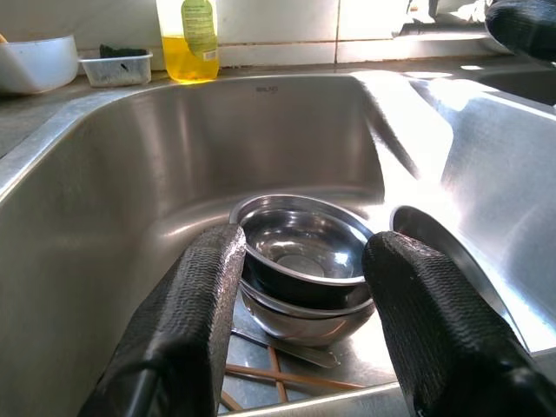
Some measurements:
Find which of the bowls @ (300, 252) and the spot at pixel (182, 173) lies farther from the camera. The spot at pixel (182, 173) is the farther one.
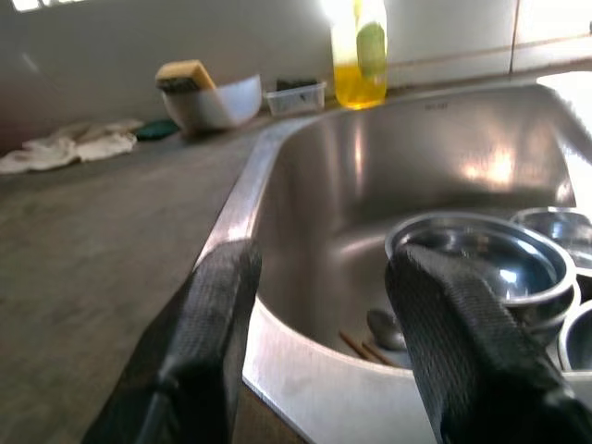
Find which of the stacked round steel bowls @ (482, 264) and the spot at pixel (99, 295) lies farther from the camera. The stacked round steel bowls @ (482, 264) is the farther one.
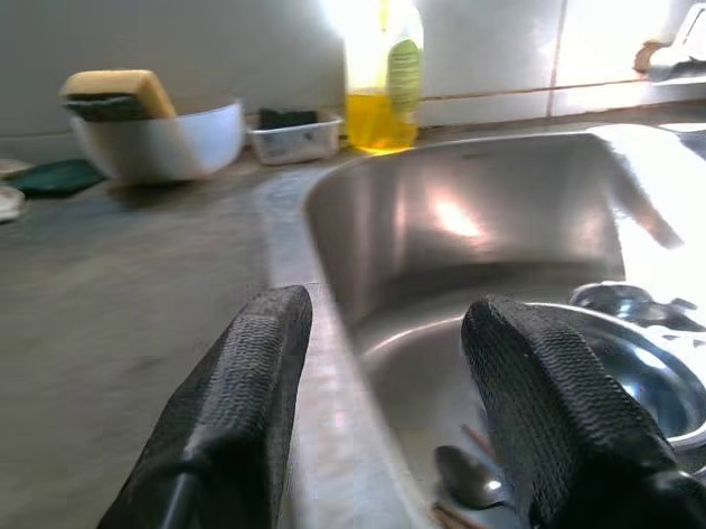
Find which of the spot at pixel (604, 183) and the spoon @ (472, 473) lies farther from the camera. The spot at pixel (604, 183) is the farther one.
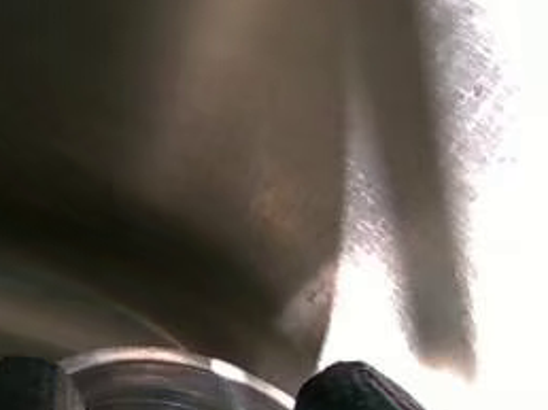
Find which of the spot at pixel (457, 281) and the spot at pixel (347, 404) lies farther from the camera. The spot at pixel (457, 281) is the farther one.
